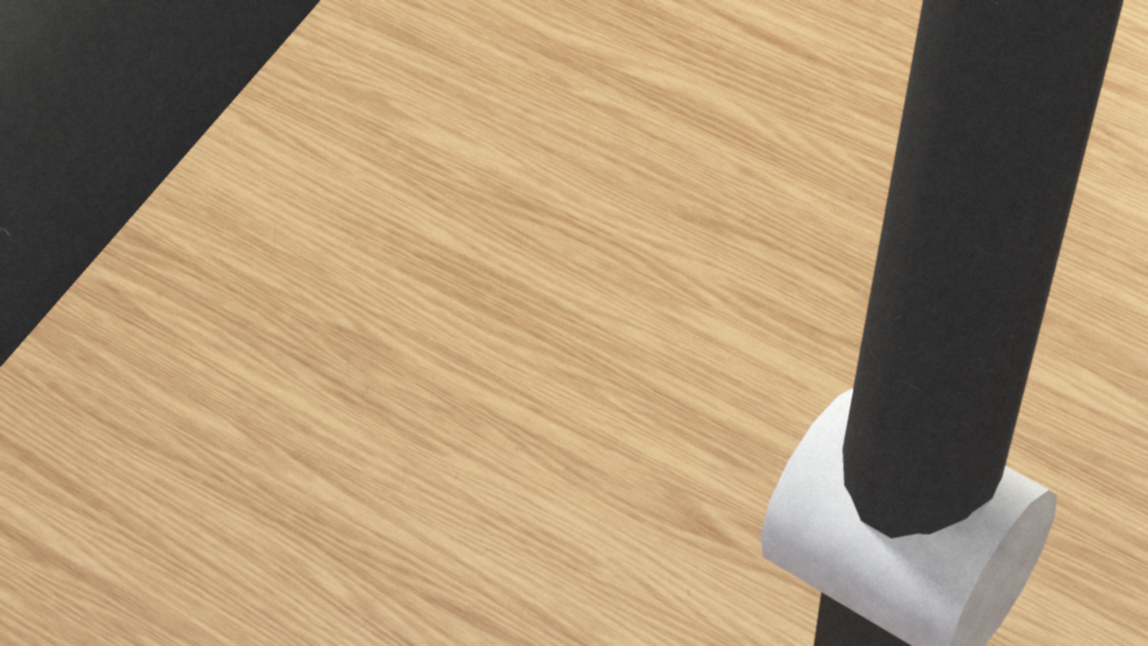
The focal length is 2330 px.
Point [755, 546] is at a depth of 0.940 m.
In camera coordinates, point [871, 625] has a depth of 0.753 m.
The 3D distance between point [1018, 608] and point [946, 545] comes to 0.222 m.
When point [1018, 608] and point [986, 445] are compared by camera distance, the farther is point [1018, 608].
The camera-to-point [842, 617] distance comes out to 0.762 m.
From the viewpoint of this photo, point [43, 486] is 0.958 m away.
